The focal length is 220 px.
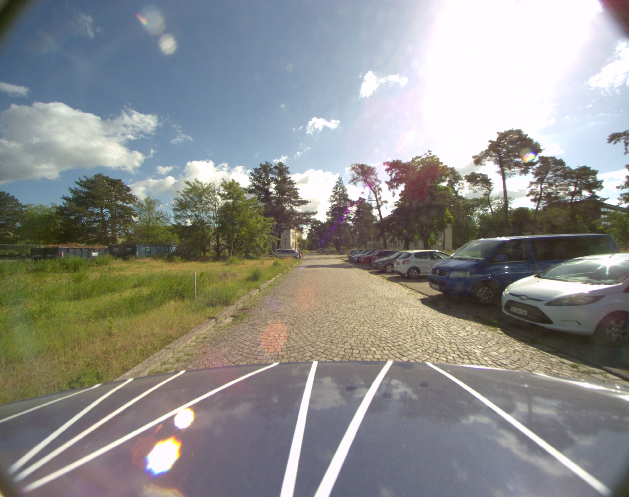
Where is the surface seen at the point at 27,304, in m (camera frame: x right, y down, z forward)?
(-7.84, 1.45, 6.02)

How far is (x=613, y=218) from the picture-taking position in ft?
214

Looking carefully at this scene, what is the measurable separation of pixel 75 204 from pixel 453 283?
6329cm

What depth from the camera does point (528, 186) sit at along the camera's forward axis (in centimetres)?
5134

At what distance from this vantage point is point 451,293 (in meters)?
6.22

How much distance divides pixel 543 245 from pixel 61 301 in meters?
13.7

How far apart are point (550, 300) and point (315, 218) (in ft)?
145

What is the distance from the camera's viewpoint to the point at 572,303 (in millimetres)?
3876

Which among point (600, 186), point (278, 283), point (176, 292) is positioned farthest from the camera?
point (600, 186)

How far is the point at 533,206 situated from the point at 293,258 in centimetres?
6149

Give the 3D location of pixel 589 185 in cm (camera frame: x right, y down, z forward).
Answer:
(5095, -1221, 4108)

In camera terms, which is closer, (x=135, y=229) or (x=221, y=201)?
(x=221, y=201)

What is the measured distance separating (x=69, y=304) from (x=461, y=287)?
35.7 feet

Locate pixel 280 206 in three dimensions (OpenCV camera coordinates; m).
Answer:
(-7.69, -9.65, 48.17)

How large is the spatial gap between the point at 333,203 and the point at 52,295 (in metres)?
70.1

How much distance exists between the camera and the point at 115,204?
49.6 m

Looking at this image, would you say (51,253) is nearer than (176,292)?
No

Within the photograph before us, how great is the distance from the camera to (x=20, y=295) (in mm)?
5938

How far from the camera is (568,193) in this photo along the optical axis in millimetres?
44293

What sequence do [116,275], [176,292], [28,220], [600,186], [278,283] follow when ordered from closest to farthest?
[176,292]
[278,283]
[116,275]
[600,186]
[28,220]

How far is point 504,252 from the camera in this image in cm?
605

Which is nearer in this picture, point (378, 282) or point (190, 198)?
point (378, 282)

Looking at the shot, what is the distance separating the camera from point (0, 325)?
4.40 m
